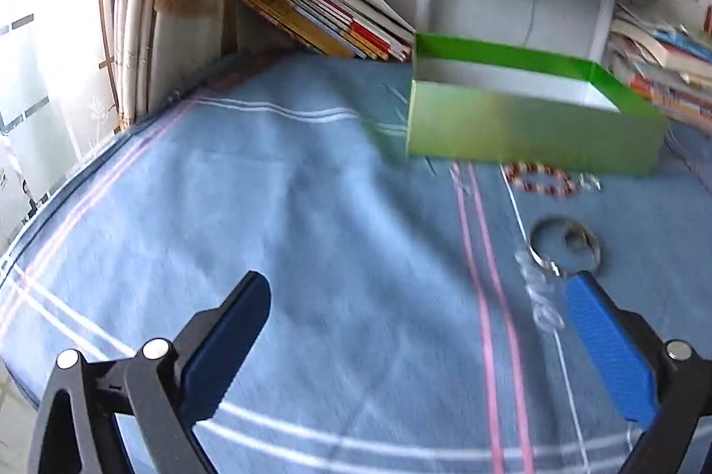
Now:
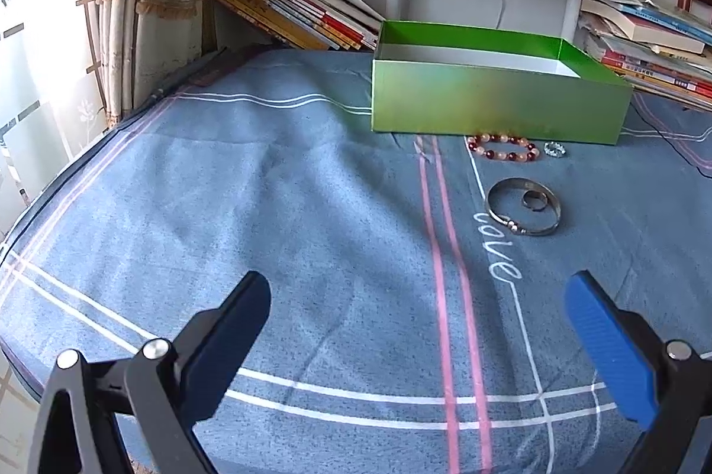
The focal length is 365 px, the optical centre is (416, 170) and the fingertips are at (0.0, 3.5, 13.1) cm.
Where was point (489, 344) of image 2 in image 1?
[534, 396]
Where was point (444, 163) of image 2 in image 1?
[482, 196]
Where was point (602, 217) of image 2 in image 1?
[637, 258]
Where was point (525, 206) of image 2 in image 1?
[565, 247]
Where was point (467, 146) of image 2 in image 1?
[505, 177]
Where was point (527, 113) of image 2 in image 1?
[563, 143]
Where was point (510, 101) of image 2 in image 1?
[546, 130]
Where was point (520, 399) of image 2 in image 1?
[563, 449]
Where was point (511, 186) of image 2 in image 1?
[552, 225]
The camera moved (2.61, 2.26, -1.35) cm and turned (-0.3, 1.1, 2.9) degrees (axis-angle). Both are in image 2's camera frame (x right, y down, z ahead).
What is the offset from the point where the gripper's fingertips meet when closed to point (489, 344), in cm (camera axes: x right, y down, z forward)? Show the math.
In image 1: (534, 396)
Lens distortion: too large to triangulate
Estimated depth: about 16.8 cm
Right of the camera: about 3.7 cm
Down from the camera: about 8.9 cm
Offset = (right, down, depth) - fingertips = (3.7, 8.9, 16.8) - (0.0, 3.5, 13.1) = (3.7, 5.4, 3.7) cm
Between the fingers? no
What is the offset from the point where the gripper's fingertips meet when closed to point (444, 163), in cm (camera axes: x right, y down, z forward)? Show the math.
In image 1: (482, 196)
Lens distortion: small
With the camera's turn undone = (482, 196) rotated by (0.3, -1.1, -2.9) degrees = (476, 191)
Shift in x = 476 - 444 = 32 px
Pixels from centre = 476 - 416 = 60 px
Depth = (focal length * move right - pixels from centre * move ahead) / shift = (365 * 2.61 - 60 * (-1.35)) / 32 = (952.65 - (-81)) / 32 = 1033.65 / 32 = 32.3 cm
Right of the camera = (x - centre x) * depth / focal length = (444 - 416) * 32.3 / 365 = 2.5 cm
Down from the camera = (y - centre y) * depth / focal length = (163 - 170) * 32.3 / 365 = -0.6 cm
Offset = (right, down, depth) - fingertips = (2.5, -0.6, 32.3) - (0.0, 3.5, 13.1) = (2.5, -4.1, 19.2) cm
Between the fingers? no
